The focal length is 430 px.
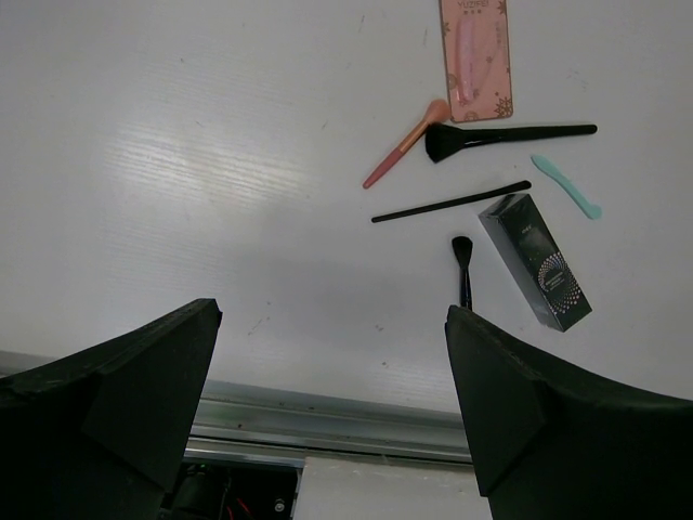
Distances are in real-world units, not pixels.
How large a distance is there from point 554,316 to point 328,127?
0.302 meters

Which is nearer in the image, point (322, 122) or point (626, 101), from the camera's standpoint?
point (322, 122)

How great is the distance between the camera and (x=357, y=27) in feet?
1.337

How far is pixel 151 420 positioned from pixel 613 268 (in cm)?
52.6

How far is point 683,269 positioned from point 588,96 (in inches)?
9.44

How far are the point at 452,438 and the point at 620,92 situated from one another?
430 mm

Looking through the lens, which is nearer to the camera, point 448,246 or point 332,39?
point 332,39

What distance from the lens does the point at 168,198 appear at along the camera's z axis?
402mm

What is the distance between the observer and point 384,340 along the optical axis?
0.455 meters

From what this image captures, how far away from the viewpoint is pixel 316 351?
17.51 inches

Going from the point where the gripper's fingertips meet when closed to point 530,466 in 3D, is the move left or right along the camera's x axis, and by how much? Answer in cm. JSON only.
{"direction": "right", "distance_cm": 4.2}

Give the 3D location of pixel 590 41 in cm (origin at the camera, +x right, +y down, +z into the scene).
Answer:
(25.9, -23.6, 44.7)

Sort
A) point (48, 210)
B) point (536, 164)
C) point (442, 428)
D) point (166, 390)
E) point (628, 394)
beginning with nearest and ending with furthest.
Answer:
point (628, 394), point (166, 390), point (48, 210), point (536, 164), point (442, 428)

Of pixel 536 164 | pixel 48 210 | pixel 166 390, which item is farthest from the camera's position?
pixel 536 164

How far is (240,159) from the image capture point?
0.407 m

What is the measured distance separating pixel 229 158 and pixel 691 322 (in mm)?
573

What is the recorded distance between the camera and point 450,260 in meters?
0.455

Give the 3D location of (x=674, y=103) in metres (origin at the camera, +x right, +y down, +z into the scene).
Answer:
(0.367, -0.180, 0.472)

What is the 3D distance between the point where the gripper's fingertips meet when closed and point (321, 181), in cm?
29.1

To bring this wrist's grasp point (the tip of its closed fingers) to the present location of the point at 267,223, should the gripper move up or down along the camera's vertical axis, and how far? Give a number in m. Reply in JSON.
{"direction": "up", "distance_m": 0.056}

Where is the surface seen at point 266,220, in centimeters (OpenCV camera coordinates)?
(-7.8, -4.3, 41.9)

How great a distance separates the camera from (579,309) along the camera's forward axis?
44.3 cm

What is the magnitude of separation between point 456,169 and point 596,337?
26.3 cm

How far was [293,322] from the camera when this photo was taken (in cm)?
43.7

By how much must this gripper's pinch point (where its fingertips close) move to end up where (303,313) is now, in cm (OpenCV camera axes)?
(-3.8, 3.4, 28.8)

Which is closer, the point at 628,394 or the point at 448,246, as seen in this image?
the point at 628,394

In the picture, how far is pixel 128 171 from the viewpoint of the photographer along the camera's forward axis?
15.48 inches
